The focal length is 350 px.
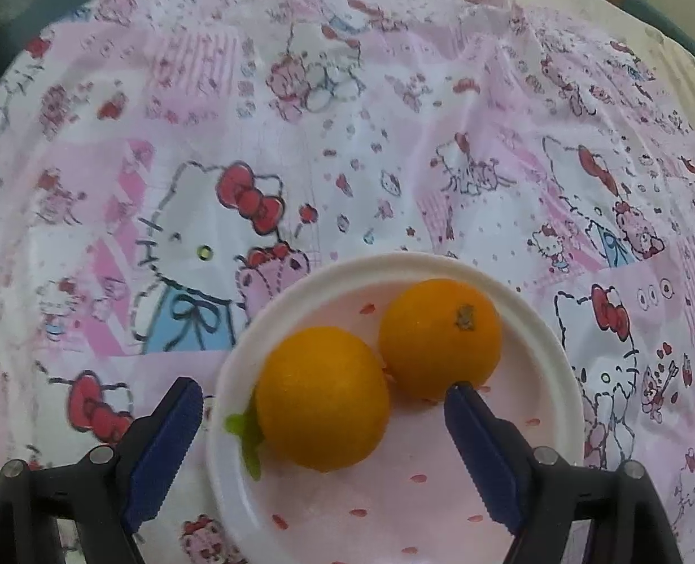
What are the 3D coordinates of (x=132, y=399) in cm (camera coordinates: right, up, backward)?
(-10.8, -5.9, -14.4)

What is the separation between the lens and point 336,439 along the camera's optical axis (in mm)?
128

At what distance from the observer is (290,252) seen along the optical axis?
19.8 cm

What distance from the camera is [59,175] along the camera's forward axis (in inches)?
7.04

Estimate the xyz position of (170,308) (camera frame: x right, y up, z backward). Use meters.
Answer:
(-0.095, -0.014, -0.170)

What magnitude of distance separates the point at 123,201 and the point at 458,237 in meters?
0.224

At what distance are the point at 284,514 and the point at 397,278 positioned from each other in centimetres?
13.7

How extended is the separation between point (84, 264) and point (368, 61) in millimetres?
292

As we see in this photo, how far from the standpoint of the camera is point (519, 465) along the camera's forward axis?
6.7 centimetres

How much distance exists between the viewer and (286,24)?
280mm

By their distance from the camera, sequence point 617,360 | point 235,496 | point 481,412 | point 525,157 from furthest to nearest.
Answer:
1. point 525,157
2. point 617,360
3. point 235,496
4. point 481,412

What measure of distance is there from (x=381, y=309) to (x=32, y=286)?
0.210 metres

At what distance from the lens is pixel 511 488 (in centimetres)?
6.2

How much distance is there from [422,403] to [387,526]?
0.231 feet

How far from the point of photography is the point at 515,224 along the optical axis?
0.228m

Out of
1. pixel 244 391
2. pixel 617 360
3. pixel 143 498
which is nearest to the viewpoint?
pixel 143 498

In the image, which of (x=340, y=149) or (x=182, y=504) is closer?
(x=182, y=504)

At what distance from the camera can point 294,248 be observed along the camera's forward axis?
19.9 cm

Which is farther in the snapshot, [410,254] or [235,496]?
[410,254]

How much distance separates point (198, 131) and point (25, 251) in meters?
0.156

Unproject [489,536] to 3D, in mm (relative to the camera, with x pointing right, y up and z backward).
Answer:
(80, -135, -139)

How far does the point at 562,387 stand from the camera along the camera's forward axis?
0.550 feet
